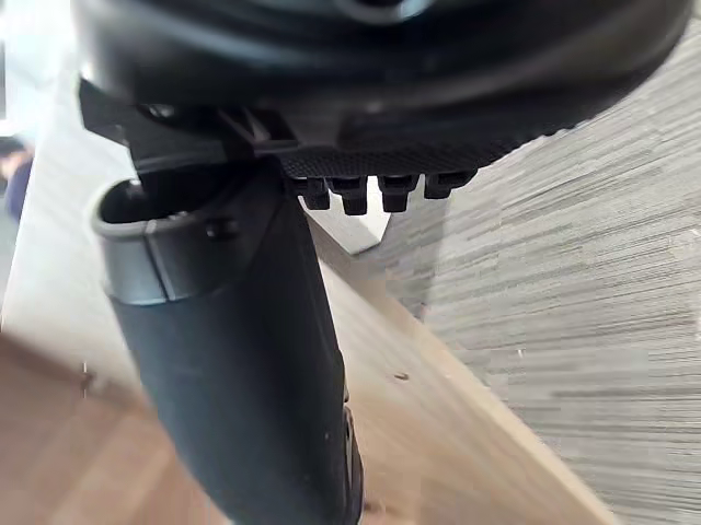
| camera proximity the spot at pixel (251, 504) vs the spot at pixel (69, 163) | The spot at pixel (251, 504) |
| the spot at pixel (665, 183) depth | 88cm |
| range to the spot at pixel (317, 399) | 7cm |
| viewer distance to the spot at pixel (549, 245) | 101cm |
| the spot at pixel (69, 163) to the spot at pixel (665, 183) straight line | 122cm |
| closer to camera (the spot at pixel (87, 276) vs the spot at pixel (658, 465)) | The spot at pixel (87, 276) |
